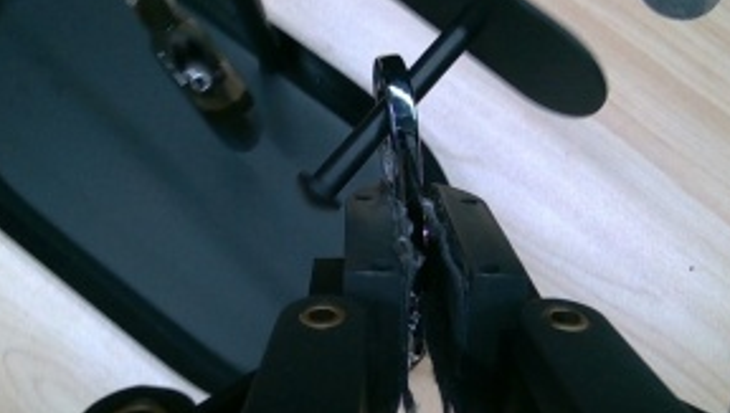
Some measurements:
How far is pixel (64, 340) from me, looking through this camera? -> 27.2 cm.
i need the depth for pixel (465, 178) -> 28.5 cm.
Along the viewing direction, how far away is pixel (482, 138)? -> 28.8 cm.
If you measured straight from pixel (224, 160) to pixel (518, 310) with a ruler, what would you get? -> 22.7 cm.
